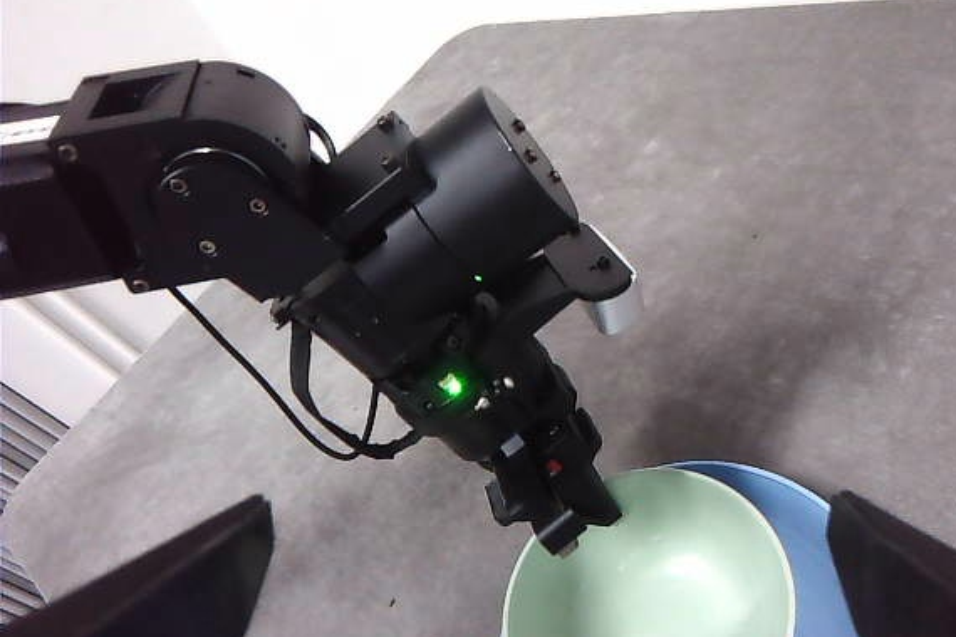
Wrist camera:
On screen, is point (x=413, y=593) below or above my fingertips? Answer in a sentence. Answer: In the 2D image, point (x=413, y=593) is below the fingertips.
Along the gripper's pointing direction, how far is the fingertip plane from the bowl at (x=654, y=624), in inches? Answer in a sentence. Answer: Along where the gripper points, the separation between its tips and the bowl at (x=654, y=624) is 7.8 in.
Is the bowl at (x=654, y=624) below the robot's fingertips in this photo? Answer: Yes.
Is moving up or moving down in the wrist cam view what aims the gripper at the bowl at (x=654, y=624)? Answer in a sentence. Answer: For the fingers to point right at the bowl at (x=654, y=624), the wrist-cam view says move down.
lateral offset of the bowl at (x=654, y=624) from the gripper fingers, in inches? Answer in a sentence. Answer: The horizontal offset in the image from the tool tip to the bowl at (x=654, y=624) is 2.0 in right.
